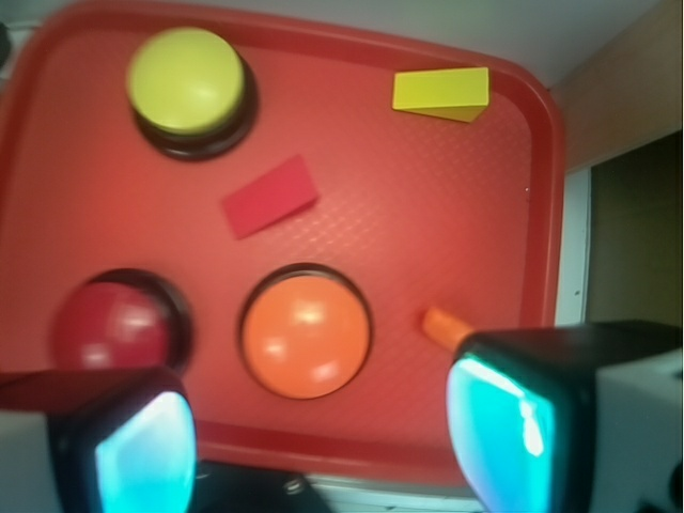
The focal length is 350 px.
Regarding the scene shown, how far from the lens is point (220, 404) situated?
9.11 inches

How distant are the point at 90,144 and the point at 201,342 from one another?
0.161 meters

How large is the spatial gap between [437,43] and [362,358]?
229 millimetres

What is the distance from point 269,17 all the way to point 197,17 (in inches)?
2.05

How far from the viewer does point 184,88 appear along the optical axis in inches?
8.41

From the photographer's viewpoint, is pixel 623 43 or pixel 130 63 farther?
pixel 130 63

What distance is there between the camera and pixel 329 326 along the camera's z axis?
203mm

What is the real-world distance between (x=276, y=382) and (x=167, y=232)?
0.410 ft

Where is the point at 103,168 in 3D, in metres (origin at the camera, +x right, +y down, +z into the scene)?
(-0.155, -0.065, 0.239)

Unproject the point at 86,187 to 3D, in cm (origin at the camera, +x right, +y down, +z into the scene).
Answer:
(-16.7, -5.2, 23.7)

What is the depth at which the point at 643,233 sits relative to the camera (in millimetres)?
215

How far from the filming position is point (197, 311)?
23.5cm

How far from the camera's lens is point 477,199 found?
254 millimetres

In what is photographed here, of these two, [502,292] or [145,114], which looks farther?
[502,292]

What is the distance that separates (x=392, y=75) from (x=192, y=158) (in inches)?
6.25

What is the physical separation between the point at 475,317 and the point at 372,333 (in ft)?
0.267

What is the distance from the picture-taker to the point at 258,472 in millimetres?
218

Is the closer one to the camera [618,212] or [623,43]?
[623,43]

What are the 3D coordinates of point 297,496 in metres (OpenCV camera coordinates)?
(-0.017, 0.148, 0.215)

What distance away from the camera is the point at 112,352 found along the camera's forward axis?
0.193 metres

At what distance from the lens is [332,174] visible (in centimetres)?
24.9
